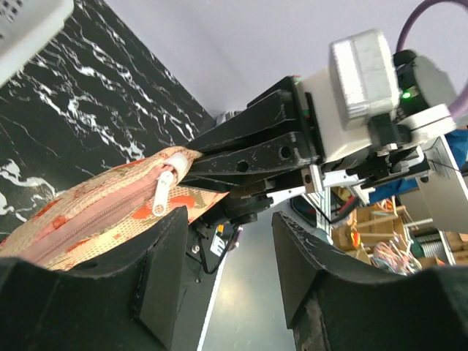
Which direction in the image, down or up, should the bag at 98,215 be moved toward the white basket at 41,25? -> up
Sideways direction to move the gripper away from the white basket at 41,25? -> right
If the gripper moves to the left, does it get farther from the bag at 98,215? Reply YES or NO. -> NO
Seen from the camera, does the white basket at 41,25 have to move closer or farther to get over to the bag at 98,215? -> closer
